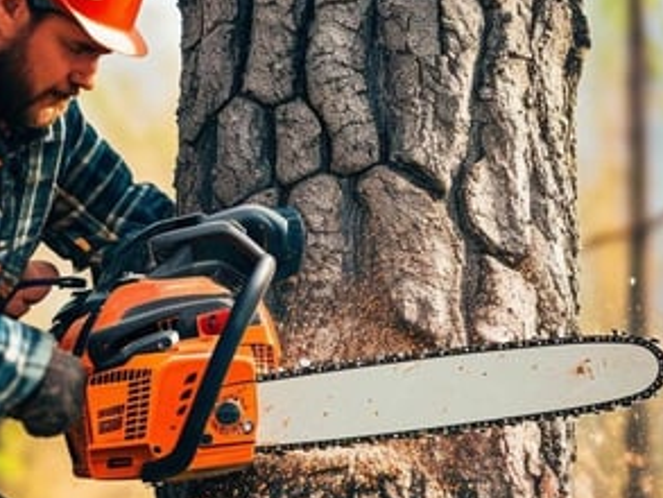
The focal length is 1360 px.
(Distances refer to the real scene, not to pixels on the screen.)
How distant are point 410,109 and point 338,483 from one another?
0.79 m

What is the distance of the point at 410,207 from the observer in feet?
9.34

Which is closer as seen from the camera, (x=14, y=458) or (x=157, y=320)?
(x=157, y=320)

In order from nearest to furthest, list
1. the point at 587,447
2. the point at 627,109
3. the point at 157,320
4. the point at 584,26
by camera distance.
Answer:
the point at 157,320, the point at 584,26, the point at 587,447, the point at 627,109

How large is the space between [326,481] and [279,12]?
1.01 metres

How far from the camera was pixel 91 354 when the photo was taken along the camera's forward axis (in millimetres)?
2554

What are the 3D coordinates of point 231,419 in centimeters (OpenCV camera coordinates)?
(-19, 32, 255)

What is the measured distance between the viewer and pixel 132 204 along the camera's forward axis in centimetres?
327

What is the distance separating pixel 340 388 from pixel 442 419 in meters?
0.21

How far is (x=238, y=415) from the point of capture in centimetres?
256

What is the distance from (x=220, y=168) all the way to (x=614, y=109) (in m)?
30.9

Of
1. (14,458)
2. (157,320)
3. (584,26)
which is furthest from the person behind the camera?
(14,458)

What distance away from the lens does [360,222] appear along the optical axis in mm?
2878

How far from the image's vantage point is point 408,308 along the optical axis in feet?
9.14

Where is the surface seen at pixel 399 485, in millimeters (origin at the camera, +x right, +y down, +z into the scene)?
(132, 460, 2653)

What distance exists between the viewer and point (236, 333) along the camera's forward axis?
2517mm

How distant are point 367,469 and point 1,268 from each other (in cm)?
88

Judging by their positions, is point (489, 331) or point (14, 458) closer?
point (489, 331)

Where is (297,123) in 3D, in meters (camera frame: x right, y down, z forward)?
(-0.07, -0.27, 2.92)

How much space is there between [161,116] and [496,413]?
9.22 metres

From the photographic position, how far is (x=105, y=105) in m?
11.2

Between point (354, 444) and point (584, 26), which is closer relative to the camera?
point (354, 444)

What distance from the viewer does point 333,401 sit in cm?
265
